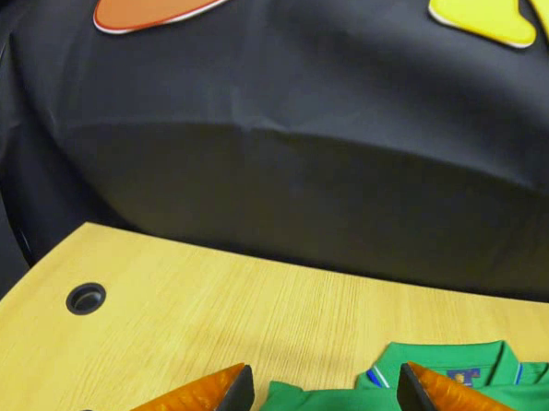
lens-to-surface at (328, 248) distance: 32.2 centimetres
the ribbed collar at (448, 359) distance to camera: 20.6 centimetres
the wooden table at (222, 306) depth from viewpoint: 27.8 centimetres
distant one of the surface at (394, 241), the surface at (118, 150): The surface at (118, 150)
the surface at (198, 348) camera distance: 22.9 centimetres
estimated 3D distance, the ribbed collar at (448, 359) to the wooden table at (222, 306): 23.5 centimetres
